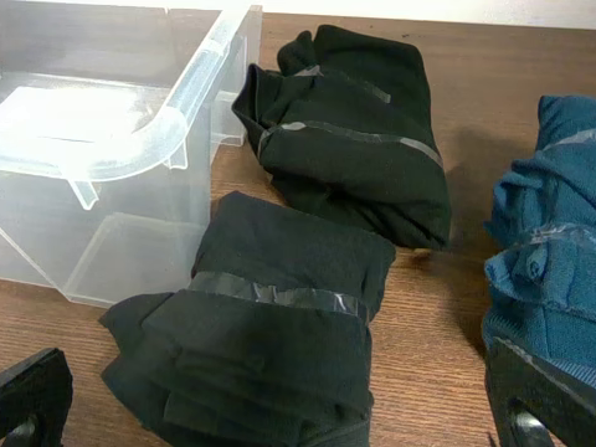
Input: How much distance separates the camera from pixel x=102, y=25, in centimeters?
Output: About 32.1 centimeters from the camera.
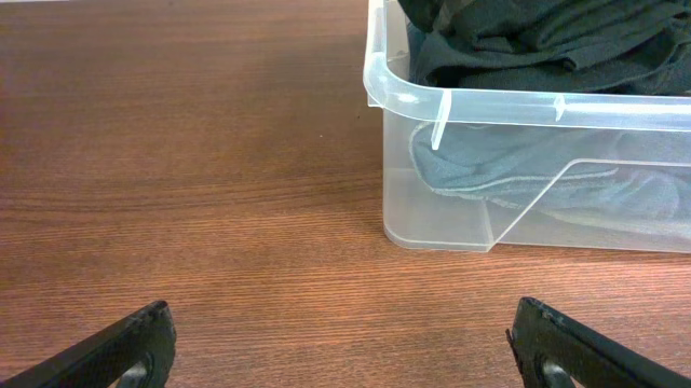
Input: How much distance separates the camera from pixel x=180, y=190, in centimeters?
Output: About 28.4 centimeters from the camera.
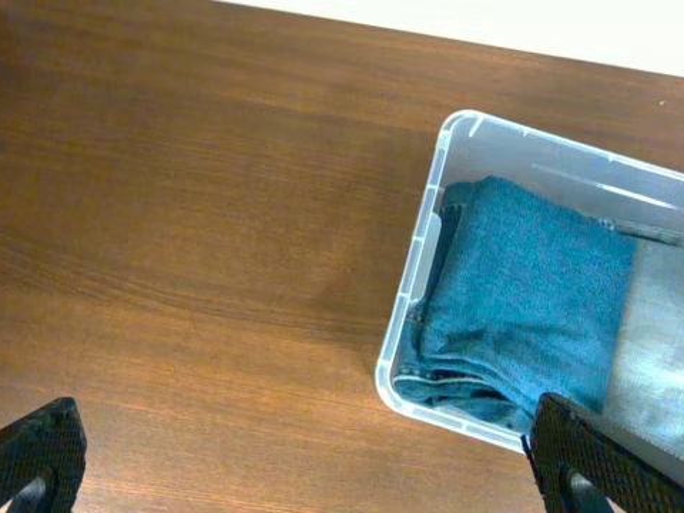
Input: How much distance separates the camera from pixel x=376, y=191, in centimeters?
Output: About 54.9 centimeters from the camera.
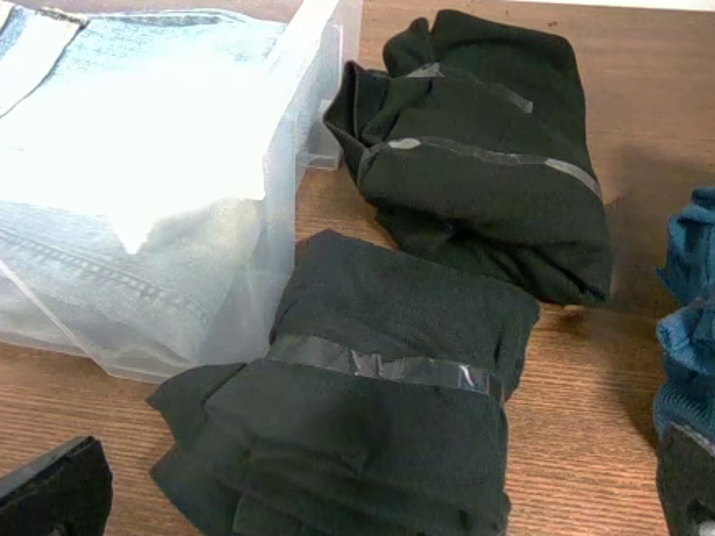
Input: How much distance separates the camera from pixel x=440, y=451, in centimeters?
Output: About 18.9 centimeters from the camera.
